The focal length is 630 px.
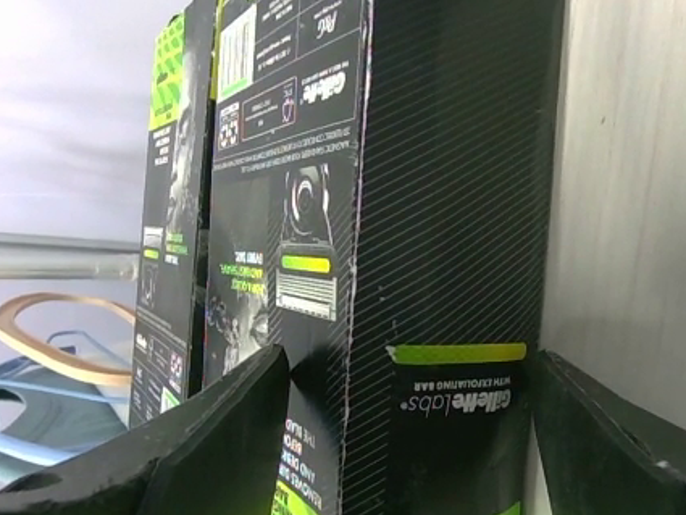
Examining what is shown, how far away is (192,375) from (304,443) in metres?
0.088

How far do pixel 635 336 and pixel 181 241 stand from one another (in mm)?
168

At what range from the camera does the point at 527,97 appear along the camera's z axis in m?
0.145

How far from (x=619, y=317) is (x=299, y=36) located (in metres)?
0.102

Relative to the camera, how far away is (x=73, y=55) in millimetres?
448

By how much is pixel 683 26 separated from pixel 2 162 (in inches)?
24.55

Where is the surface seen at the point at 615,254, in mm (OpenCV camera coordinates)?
(60, -1, 133)

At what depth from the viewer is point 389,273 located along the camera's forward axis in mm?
130

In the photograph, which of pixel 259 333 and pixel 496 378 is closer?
pixel 496 378

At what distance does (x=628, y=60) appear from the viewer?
0.443 ft

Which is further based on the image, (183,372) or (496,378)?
(183,372)

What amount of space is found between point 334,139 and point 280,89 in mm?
38

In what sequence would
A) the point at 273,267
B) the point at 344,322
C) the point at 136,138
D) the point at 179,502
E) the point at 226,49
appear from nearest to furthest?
the point at 179,502 < the point at 344,322 < the point at 273,267 < the point at 226,49 < the point at 136,138

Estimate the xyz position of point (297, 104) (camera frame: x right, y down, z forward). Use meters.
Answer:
(-0.011, -0.038, 0.160)

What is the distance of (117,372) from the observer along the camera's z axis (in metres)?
0.363

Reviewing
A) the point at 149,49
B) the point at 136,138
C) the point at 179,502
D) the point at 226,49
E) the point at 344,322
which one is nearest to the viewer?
the point at 179,502

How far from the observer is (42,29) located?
420 millimetres

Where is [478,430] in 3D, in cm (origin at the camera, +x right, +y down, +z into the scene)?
(3.0, 3.8, 13.7)

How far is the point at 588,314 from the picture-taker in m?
0.138

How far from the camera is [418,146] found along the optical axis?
0.133 metres

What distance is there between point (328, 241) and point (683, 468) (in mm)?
86

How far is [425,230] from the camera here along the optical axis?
0.133 meters

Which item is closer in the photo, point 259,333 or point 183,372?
point 259,333
